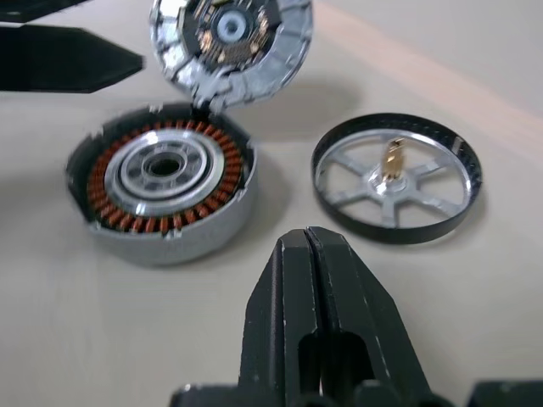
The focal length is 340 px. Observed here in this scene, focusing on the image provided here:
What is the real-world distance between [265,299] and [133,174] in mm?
125

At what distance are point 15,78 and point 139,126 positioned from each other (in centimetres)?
6.5

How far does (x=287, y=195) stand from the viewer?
0.635 ft

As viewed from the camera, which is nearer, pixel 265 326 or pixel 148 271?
pixel 265 326

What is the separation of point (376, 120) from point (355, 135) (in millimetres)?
16

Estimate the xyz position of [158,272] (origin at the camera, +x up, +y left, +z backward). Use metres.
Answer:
(-0.035, 0.054, -0.167)

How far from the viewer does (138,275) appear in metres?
0.166

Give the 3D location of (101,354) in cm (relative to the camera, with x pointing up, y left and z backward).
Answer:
(-6.6, 7.2, -14.5)

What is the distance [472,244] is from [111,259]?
0.186 metres

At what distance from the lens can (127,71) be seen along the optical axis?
0.141 meters

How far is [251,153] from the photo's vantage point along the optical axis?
181mm

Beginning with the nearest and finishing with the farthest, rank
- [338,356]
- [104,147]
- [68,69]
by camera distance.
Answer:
1. [338,356]
2. [68,69]
3. [104,147]

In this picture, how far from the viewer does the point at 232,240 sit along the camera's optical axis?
6.90 inches

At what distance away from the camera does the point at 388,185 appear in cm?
19.3

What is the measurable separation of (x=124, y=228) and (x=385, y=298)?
0.126 meters

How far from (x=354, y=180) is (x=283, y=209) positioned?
0.047 meters

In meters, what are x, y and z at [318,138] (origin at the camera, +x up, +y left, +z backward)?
(0.043, -0.035, -0.223)

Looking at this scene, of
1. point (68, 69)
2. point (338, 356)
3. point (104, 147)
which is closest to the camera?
point (338, 356)

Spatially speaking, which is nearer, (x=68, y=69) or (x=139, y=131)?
(x=68, y=69)

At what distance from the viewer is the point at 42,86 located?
13.7 centimetres

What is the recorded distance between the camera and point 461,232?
6.89 inches

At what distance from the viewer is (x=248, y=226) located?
18.0 centimetres

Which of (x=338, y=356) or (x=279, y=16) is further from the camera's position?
(x=279, y=16)
